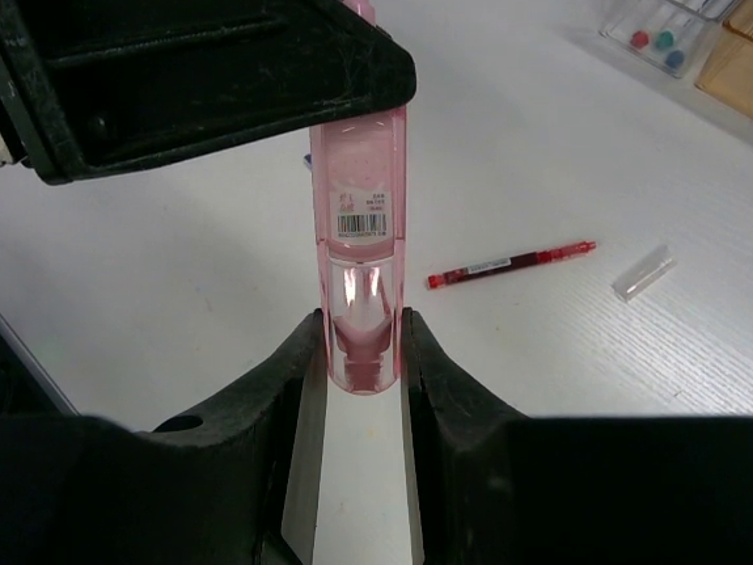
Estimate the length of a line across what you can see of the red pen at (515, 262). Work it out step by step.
Actual size: about 11.7 cm
Opposite edges: (427, 283), (597, 244)
Apparent size = sqrt((597 - 427)^2 + (283 - 244)^2) = 174 px
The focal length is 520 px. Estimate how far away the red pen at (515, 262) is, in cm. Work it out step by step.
Depth = focal length * actual size / apparent size = 520 * 11.7 / 174 = 35.0 cm
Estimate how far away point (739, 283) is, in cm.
32.5
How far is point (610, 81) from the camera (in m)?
0.38
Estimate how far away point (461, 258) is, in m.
0.37
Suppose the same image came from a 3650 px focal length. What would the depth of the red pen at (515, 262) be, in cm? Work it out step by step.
Depth = focal length * actual size / apparent size = 3650 * 11.7 / 174 = 245.4 cm
